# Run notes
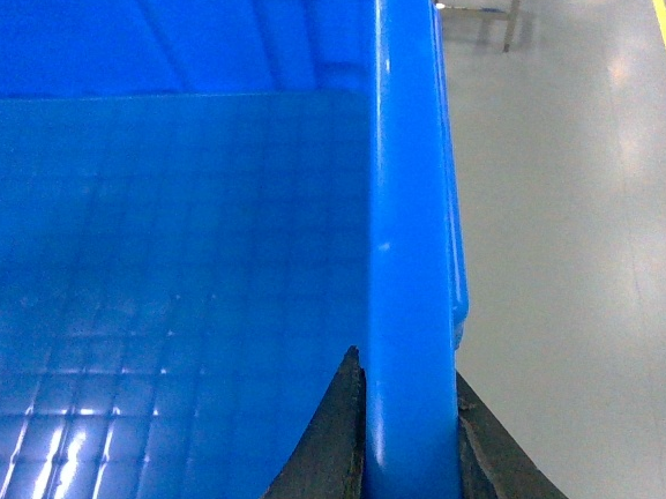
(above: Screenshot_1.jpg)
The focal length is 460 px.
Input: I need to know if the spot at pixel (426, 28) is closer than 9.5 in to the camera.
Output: yes
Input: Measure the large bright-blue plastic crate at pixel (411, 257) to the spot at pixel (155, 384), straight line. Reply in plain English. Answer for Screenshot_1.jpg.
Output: About 7.8 in.
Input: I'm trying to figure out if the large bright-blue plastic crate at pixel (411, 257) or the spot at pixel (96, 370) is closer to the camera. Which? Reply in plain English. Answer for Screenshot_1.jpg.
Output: It looks like the large bright-blue plastic crate at pixel (411, 257) is nearer.
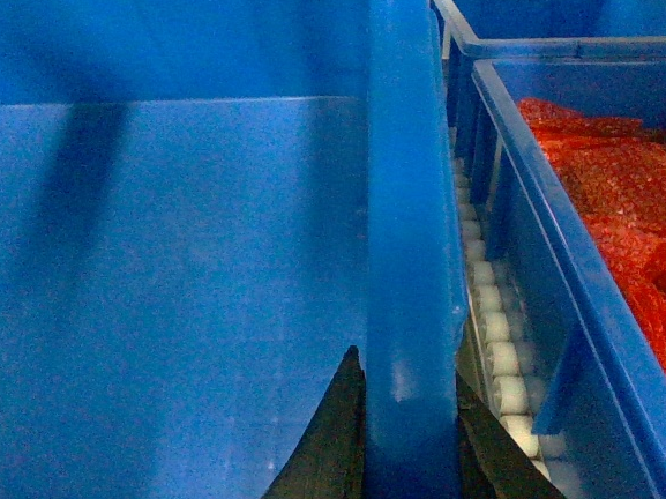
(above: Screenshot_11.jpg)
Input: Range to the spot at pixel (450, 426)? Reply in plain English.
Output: The camera is 3.0 in from the spot at pixel (450, 426).
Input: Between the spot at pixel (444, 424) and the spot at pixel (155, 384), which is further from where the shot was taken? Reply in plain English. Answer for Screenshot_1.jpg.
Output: The spot at pixel (155, 384) is the more distant one.
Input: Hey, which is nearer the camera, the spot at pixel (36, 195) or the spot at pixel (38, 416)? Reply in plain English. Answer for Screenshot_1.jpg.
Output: The spot at pixel (38, 416) is in front.
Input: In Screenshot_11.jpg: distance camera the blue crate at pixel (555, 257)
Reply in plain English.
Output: Its depth is about 9.8 in.
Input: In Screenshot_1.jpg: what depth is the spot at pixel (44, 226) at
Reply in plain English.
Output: The depth is 11.5 in.
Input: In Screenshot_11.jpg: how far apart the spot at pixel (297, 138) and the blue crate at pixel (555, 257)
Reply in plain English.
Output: About 6.9 in apart.
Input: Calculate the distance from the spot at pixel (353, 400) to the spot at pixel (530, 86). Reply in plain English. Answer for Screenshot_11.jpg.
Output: 19.8 in or so.
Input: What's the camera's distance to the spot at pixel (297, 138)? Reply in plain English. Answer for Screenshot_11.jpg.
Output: About 12.0 in from the camera.
